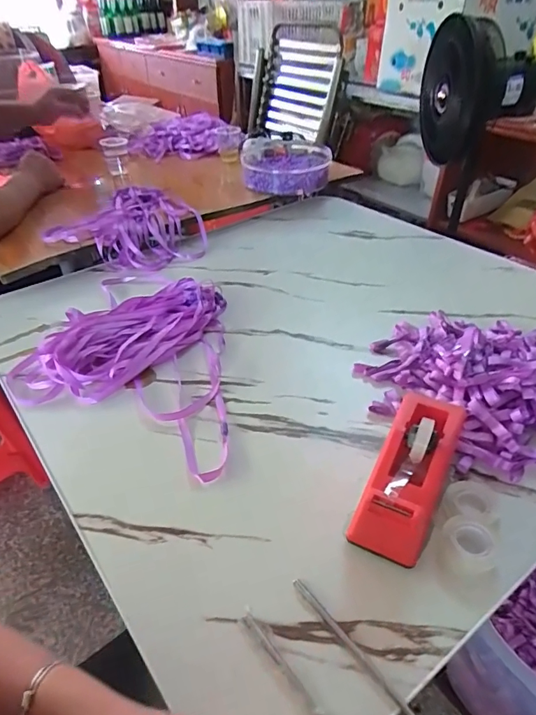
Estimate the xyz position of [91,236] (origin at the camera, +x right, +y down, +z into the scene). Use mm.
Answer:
(-323, -212, 835)

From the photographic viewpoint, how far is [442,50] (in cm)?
131.7

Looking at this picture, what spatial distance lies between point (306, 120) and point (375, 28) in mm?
468

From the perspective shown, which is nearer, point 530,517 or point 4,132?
point 530,517

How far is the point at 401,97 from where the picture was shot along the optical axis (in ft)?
6.238

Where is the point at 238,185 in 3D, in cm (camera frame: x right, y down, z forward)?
(-7.5, -41.0, 115.3)

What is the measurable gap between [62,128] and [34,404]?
111.6cm

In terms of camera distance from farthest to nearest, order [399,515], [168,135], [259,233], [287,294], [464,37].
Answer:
[168,135]
[464,37]
[259,233]
[287,294]
[399,515]

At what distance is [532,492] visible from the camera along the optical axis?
41.9 centimetres

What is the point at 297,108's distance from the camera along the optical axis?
245.6 cm

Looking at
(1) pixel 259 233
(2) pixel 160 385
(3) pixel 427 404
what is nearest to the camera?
(3) pixel 427 404

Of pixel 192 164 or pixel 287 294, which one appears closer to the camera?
pixel 287 294

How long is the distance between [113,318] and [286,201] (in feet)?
1.903

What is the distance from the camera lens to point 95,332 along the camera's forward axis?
61.3 centimetres

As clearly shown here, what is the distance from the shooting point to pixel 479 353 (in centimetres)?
54.1

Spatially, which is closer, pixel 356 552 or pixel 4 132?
pixel 356 552

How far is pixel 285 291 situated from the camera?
784mm

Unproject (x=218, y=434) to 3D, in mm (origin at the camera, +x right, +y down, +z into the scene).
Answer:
(-55, 89, 485)

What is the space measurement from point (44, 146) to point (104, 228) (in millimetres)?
797

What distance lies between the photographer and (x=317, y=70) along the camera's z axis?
238.4 cm

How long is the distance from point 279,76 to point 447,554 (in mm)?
2778

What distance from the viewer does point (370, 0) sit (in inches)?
83.88

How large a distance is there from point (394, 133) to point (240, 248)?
187.3 cm
